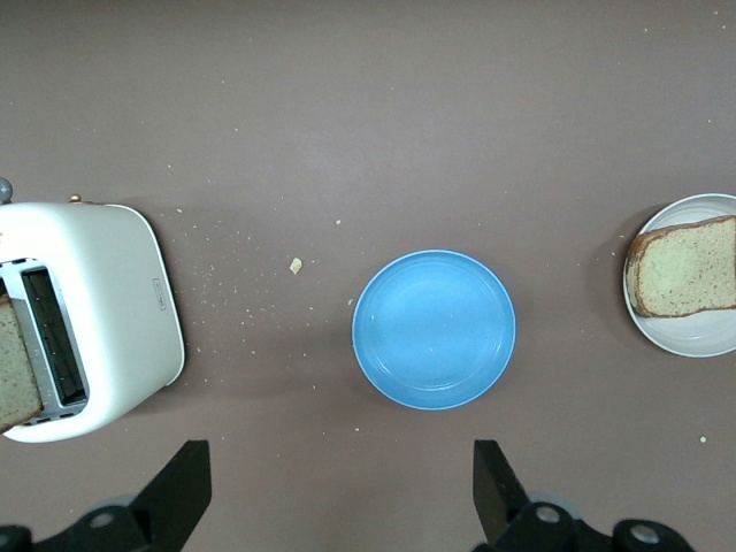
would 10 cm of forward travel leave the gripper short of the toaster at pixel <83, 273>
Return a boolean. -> true
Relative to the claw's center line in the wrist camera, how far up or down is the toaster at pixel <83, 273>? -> up: 4.8 cm
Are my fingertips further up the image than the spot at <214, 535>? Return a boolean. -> true
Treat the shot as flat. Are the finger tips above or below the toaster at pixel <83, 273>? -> below
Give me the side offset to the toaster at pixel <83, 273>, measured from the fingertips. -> left: 25.0 cm
